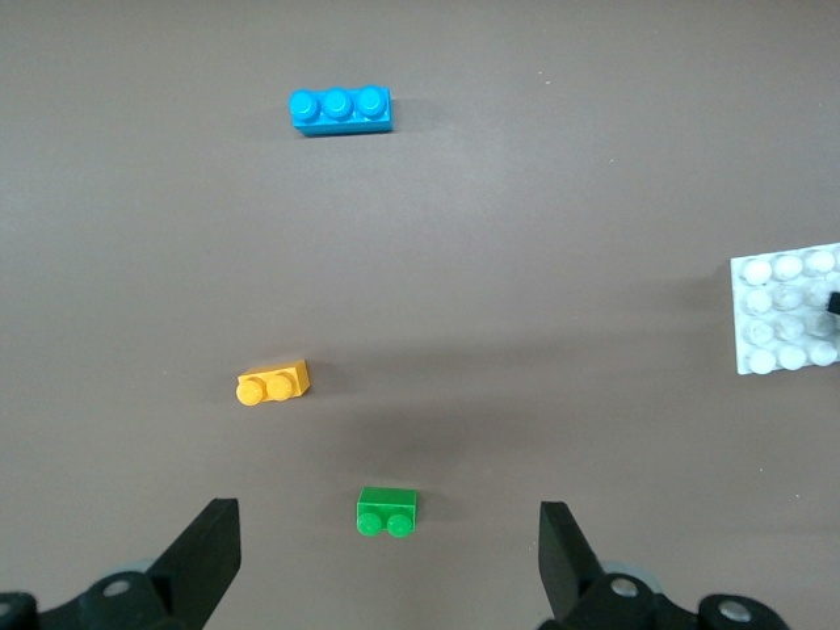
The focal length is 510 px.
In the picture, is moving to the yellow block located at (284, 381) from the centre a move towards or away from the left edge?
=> towards
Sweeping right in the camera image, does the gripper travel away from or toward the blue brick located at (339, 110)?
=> away from
